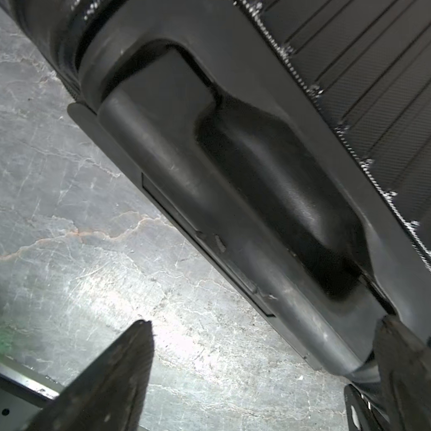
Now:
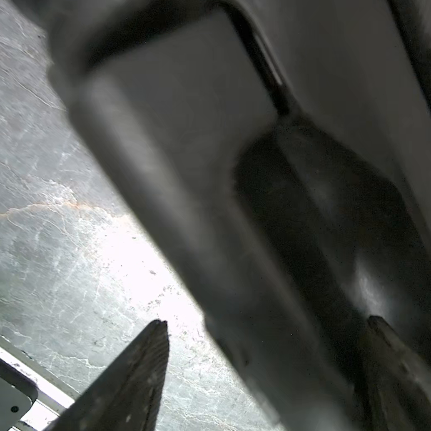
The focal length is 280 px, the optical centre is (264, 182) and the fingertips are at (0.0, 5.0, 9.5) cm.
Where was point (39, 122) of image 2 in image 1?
[37, 169]
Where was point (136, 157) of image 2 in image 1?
[139, 131]
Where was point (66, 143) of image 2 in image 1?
[62, 182]
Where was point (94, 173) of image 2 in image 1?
[90, 202]
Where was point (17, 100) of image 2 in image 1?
[16, 154]
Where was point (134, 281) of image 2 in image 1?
[138, 290]
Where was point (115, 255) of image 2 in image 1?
[118, 271]
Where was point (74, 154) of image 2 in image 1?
[71, 189]
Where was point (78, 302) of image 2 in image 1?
[91, 320]
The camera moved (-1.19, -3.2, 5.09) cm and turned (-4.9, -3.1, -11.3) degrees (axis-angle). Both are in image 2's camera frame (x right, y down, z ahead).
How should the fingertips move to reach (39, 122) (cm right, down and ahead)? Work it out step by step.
In image 1: (37, 169)
Lens distortion: small
Corrected for the turn = (37, 169) rotated by (4.9, 3.1, 11.3) degrees = (67, 104)
Shift in x = 67 - 39 = 28 px
Pixels from centre = 67 - 264 = -197 px
Depth = (focal length × move right - pixels from centre × move ahead) / shift = (280 × (-1.19) - (-197) × 5.09) / 28 = (-333.2 - (-1002.73)) / 28 = 669.53 / 28 = 23.9 cm
Right of the camera ≈ -19.3 cm
Down from the camera ≈ -4.8 cm
Offset = (right, down, depth) - fingertips = (-19.3, -4.8, 23.9) - (0.0, 5.0, 9.5) = (-19.3, -9.8, 14.4) cm
If I closed now, would that point be between the fingertips? no
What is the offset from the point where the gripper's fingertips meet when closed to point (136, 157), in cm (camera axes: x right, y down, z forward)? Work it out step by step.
In image 1: (139, 131)
Lens distortion: small
Corrected for the turn = (139, 131) rotated by (4.9, 3.1, 11.3) degrees = (169, 85)
Shift in y = 85 - 157 = -72 px
Pixels from centre = 85 - 182 = -97 px
Depth = (focal length × move down - pixels from centre × move ahead) / shift = (280 × (-3.2) - (-97) × 5.09) / (-72) = (-896 - (-493.73)) / (-72) = -402.27 / (-72) = 5.6 cm
Right of the camera = (x - centre x) × depth / focal length = (136 - 264) × 5.6 / 280 = -2.6 cm
Down from the camera = (y - centre y) × depth / focal length = (157 - 182) × 5.6 / 280 = -0.5 cm
Offset = (right, down, depth) - fingertips = (-2.6, -0.5, 5.6) - (0.0, 5.0, 9.5) = (-2.6, -5.5, -3.9) cm
If I closed now, would that point be between the fingertips? no
